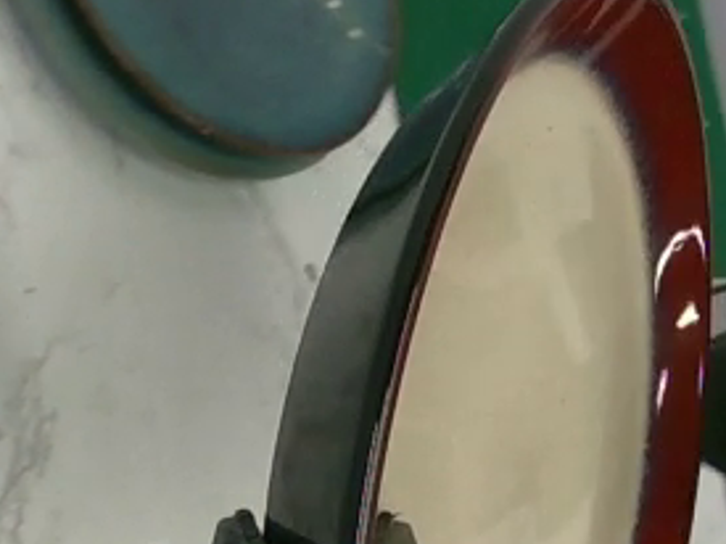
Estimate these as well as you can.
Work out how far point <302, 434> is from the camera's viewpoint. I need it in cm. No need to be exact. -> roughly 13 centimeters
How much greater is the camera distance to point <93, 233> than to point <365, 260>? I need it in cm. No need to be exact. -> roughly 34 centimeters
Tell me if point <33, 136> is beyond 20 centimeters from the camera. Answer yes or no. -> yes
Is it the case that point <619, 35> lies farther from the camera than point <389, 373>? Answer yes or no. -> yes
How far back from the lens is point <508, 394>? I need it in cm. No need to be exact. -> roughly 21 centimeters
